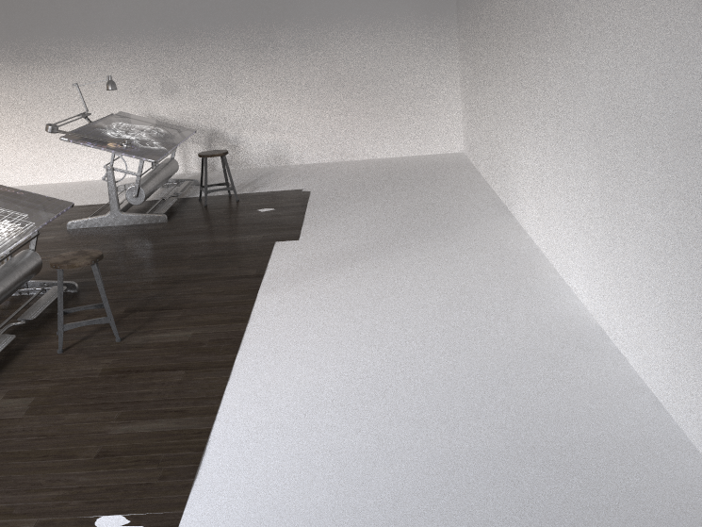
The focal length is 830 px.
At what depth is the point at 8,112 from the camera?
1022 centimetres

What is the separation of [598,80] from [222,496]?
2.74 metres

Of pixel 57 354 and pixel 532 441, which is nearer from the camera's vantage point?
pixel 532 441

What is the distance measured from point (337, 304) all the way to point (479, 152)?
4135mm

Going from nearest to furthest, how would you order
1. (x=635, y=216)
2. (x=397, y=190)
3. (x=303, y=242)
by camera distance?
(x=635, y=216) < (x=303, y=242) < (x=397, y=190)

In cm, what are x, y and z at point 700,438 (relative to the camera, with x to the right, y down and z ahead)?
(137, 68, 341)

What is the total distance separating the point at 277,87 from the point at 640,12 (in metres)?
6.98

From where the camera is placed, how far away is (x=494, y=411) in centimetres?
387

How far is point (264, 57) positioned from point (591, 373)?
6.97 metres

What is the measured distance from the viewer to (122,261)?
670cm

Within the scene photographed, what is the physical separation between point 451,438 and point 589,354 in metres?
1.10

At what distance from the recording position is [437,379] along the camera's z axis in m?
4.23

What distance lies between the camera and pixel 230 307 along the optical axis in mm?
5452

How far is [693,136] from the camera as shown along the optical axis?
315cm

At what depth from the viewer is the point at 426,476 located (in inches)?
134

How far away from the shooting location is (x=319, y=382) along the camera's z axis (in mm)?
4288

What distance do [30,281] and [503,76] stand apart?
4.15 m

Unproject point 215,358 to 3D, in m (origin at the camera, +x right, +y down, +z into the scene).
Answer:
(-0.75, 0.53, 4.67)

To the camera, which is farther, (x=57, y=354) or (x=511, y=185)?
(x=511, y=185)

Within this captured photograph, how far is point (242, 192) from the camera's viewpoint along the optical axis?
29.5 ft

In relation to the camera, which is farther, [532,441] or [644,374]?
[644,374]

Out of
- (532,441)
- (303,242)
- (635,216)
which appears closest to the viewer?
(532,441)

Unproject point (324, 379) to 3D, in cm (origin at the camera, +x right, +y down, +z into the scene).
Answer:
(-14, 59, 432)
